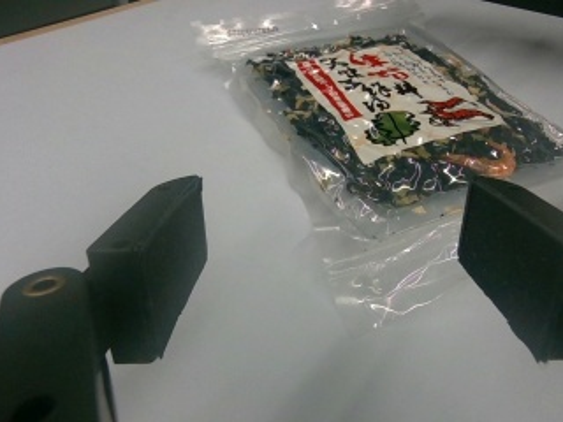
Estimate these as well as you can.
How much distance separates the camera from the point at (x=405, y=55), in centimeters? 27.7 centimeters
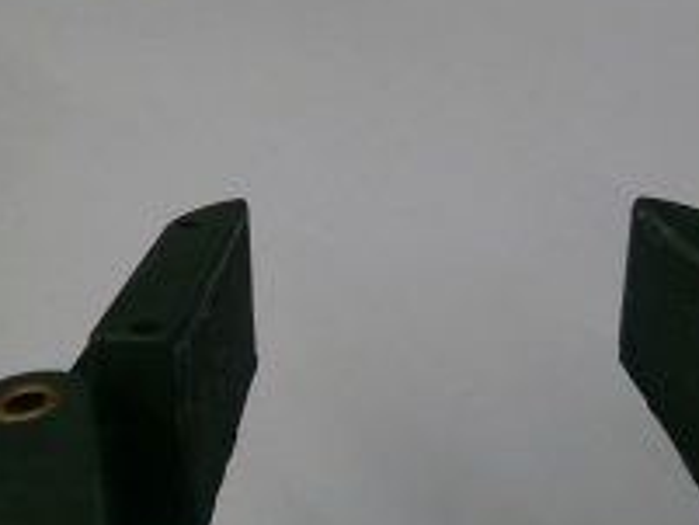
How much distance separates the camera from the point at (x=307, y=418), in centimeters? 19.2 centimeters
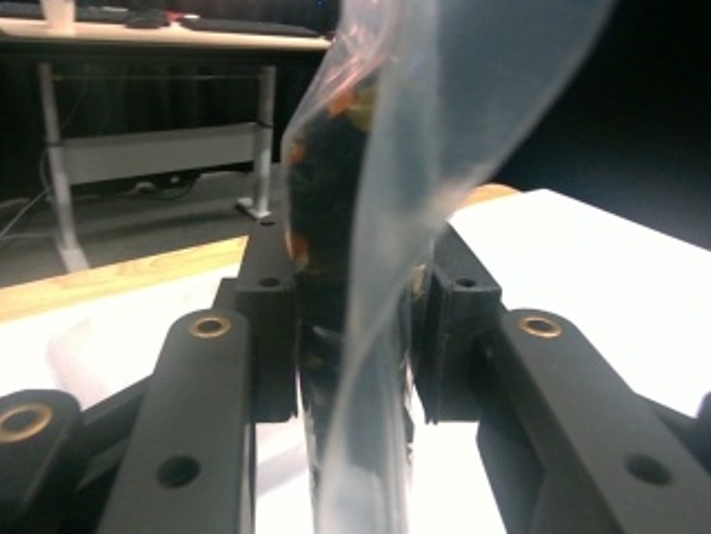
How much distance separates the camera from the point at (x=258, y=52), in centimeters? 112.8 centimeters
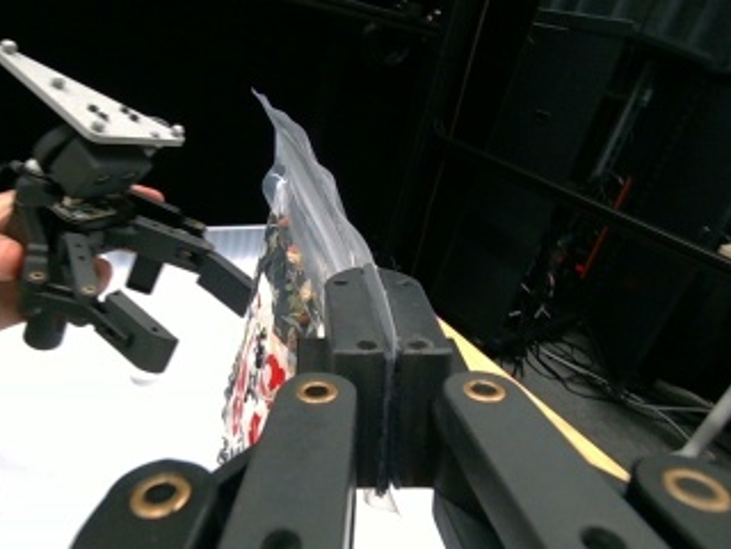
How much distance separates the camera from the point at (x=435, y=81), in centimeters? 145.6 centimeters
